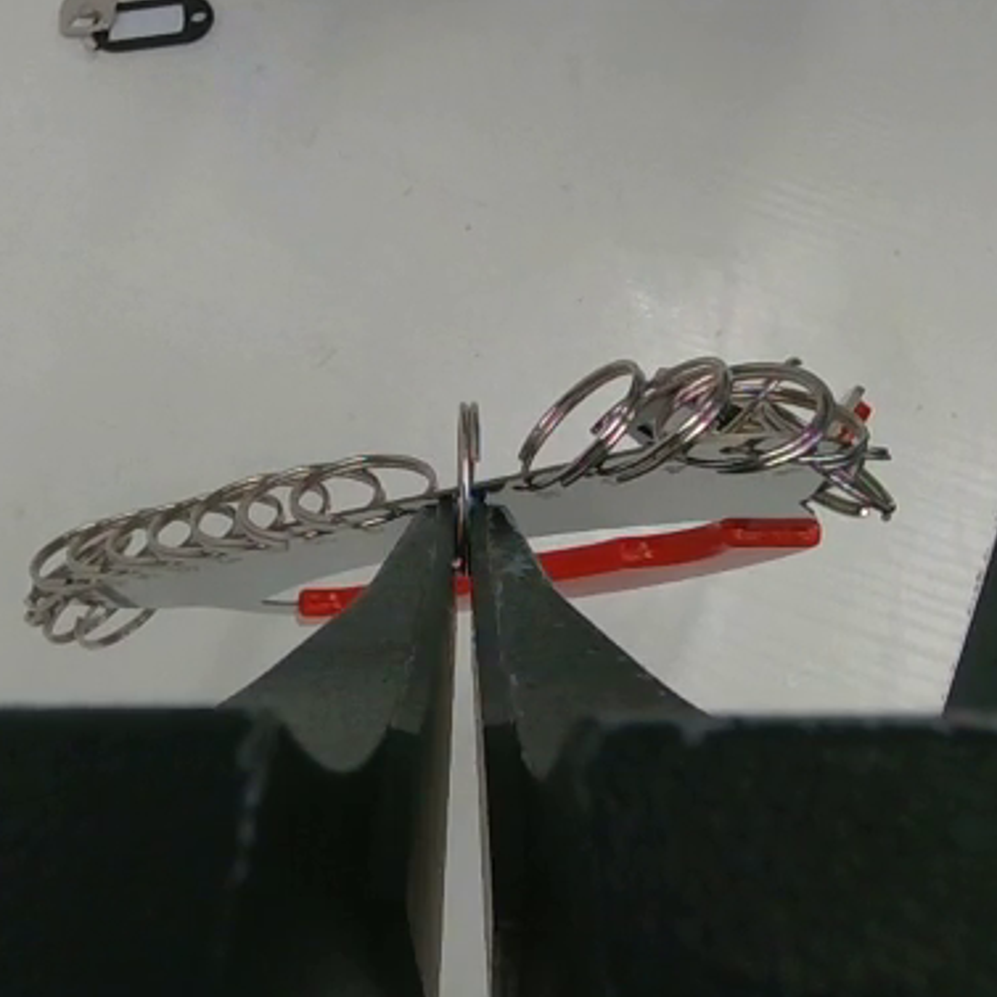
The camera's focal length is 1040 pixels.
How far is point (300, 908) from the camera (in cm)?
3.9
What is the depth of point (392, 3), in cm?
39.6
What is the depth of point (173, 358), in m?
0.36
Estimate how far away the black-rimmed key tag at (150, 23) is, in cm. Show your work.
Physical span ≈ 4.0 cm
Endpoints: (113, 27), (213, 17)
Apparent span = sqrt((213 - 113)^2 + (27 - 17)^2) = 100 px
Depth = focal length * physical span / apparent span = 1040 * 4.0 / 100 = 41.6 cm
